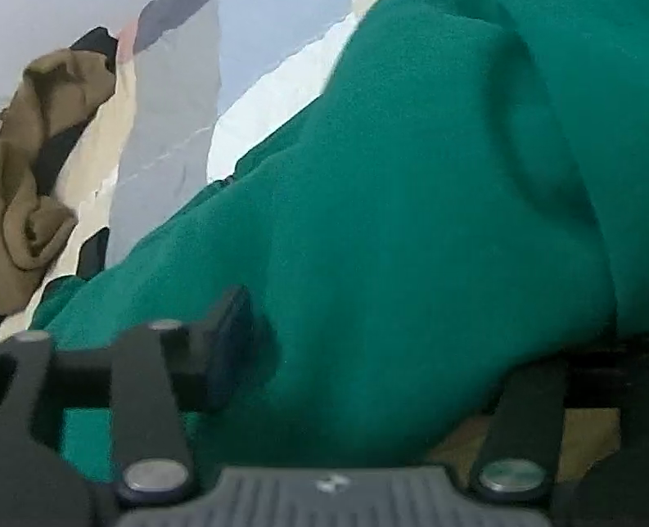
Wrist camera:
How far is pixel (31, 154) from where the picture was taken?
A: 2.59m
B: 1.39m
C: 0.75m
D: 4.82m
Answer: C
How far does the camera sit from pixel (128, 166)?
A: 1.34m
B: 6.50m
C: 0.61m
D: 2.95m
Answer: C
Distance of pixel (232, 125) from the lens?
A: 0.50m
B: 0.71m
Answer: A
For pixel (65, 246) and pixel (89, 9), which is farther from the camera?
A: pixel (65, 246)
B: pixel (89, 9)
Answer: B
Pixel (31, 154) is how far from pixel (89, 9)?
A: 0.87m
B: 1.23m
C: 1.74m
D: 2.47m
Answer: B
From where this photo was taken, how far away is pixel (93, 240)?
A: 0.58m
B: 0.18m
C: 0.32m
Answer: A
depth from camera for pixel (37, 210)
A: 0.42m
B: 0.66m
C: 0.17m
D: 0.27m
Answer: B
